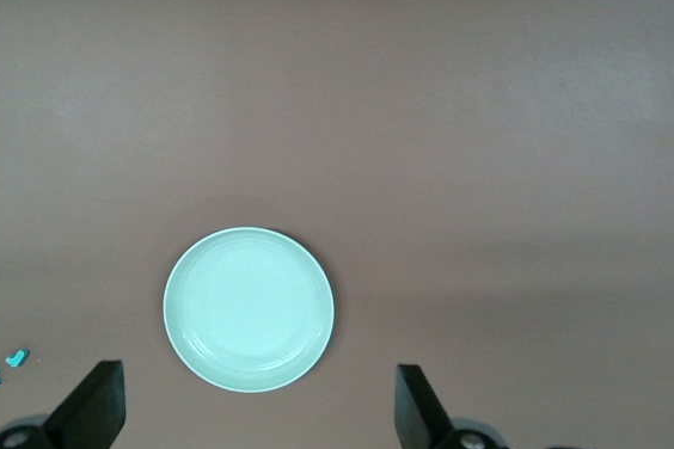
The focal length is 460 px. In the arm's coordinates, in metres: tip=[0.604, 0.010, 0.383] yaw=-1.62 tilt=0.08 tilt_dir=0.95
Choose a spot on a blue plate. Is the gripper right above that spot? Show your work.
Blue plate: pixel (247, 294)
Spot straight below the gripper: (303, 231)
Offset right in the image ≈ -0.067 m
Offset up in the image ≈ -0.074 m
Image right, in the arm's axes = (cos(yaw), sin(yaw)) = (cos(-1.62), sin(-1.62)) = (-0.049, -0.999)
Image up, in the arm's axes = (-sin(yaw), cos(yaw)) = (0.999, -0.049)
Move = offset right × image right + offset up × image up = -0.067 × (-0.049, -0.999) + (-0.074) × (0.999, -0.049) = (-0.071, 0.071) m
Target = tip + move = (0.604, 0.010) + (-0.071, 0.071) = (0.533, 0.081) m
Length of the move = √((-0.071)² + 0.071²) = 0.100 m
Lined up (within 0.02 m)? 0.100 ≥ 0.02, so no
